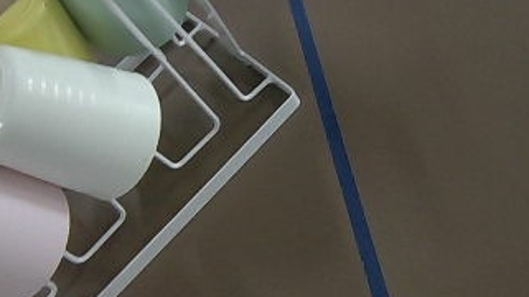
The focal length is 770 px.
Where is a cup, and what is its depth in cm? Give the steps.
Location: (58, 119)
Opposite edges: (41, 178), (71, 60)
Apparent size = sqrt((71 - 41)^2 + (178 - 60)^2) = 122 px
Physical size: about 6.4 cm
Distance = focal length * physical size / apparent size = 770 * 6.4 / 122 = 40.4 cm
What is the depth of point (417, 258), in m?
0.453
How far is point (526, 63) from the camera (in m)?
0.492
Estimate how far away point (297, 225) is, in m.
0.481
